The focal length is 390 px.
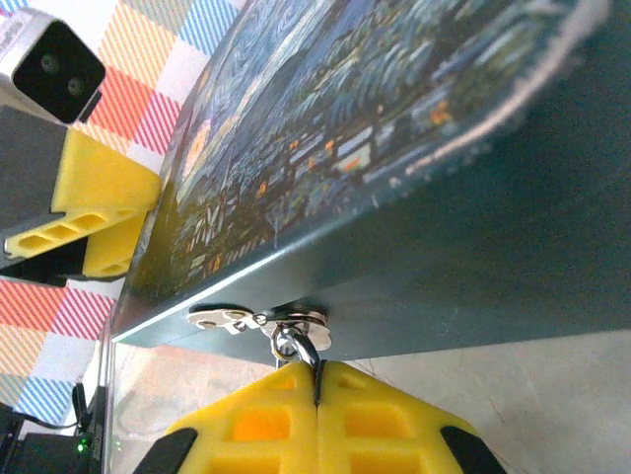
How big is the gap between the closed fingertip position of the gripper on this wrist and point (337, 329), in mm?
17

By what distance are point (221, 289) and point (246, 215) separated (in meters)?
0.02

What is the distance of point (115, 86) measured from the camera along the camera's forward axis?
0.58 metres

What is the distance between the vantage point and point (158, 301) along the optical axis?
105 mm

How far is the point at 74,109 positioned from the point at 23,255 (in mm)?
97

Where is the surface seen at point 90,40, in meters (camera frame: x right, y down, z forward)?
(-0.314, -0.281, 0.546)

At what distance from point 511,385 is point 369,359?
0.05 meters

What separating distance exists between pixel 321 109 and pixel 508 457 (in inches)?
3.52

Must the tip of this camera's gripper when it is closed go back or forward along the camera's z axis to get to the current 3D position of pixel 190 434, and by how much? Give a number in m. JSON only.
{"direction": "back", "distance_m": 0.030}

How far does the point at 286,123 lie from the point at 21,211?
121mm

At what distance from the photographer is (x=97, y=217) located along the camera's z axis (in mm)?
160

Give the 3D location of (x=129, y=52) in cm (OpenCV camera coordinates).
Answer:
(-26.9, -27.5, 57.0)

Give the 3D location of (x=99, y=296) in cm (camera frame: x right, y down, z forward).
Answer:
(-36.3, 10.0, 65.9)

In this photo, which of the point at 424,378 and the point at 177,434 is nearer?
the point at 177,434

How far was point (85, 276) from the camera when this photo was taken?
0.657 ft

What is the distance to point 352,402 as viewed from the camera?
0.07m

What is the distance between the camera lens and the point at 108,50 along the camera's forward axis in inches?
22.02

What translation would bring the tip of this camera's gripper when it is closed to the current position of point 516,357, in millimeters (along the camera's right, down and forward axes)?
(50, -5, 4)

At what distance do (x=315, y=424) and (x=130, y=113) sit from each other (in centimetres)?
63.9

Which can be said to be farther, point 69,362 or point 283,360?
point 69,362

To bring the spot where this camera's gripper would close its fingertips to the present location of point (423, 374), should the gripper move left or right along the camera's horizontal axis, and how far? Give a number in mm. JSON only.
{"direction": "right", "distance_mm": 33}

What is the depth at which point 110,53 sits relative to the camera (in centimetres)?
56.1

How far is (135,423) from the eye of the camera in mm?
332

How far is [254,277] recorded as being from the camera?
7.0cm

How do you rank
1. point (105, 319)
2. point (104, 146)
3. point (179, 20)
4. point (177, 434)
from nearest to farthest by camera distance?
point (177, 434)
point (104, 146)
point (179, 20)
point (105, 319)

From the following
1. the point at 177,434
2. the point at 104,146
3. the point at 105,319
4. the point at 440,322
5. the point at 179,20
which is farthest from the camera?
the point at 105,319

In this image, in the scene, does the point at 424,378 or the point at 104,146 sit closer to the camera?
the point at 424,378
